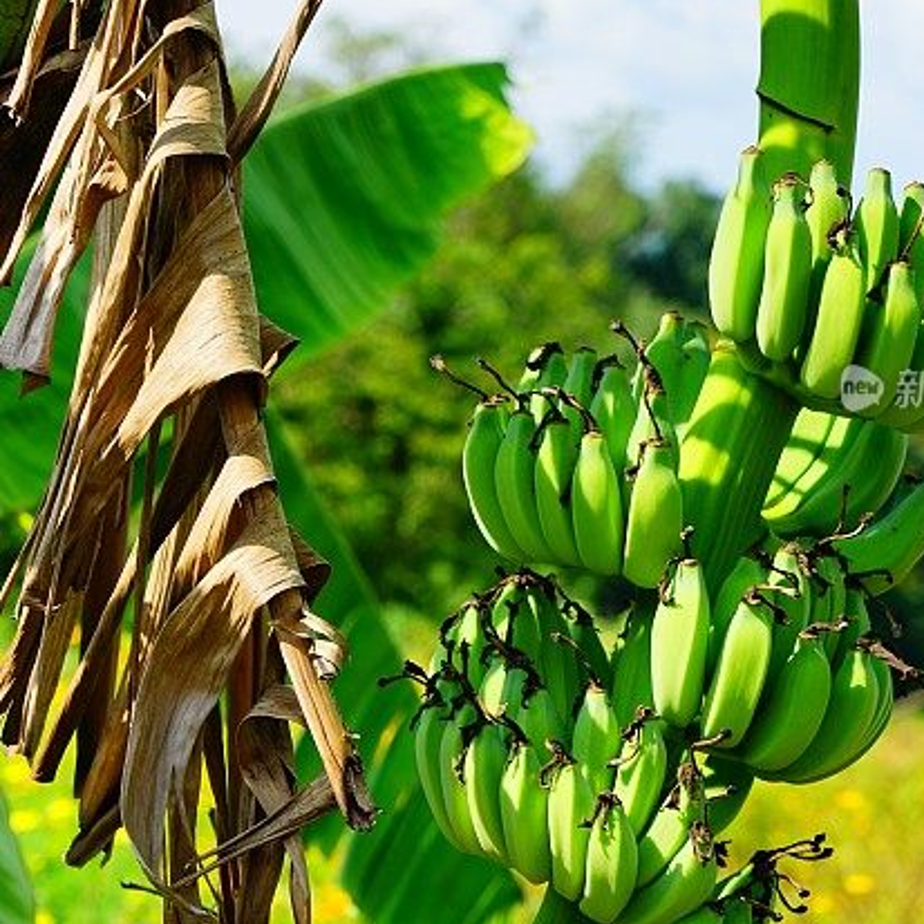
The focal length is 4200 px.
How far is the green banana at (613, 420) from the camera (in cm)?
284.9
